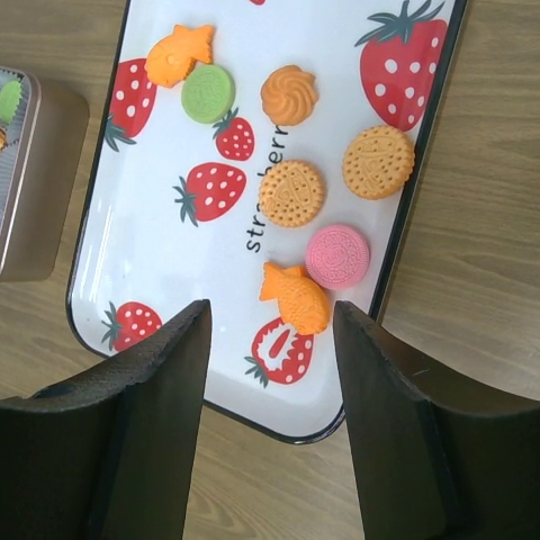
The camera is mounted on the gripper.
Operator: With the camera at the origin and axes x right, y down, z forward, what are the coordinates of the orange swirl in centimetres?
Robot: (1.3, -12.4, 30.6)
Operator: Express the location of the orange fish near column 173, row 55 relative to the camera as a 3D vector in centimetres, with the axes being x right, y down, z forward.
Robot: (-7.5, -16.9, 34.1)
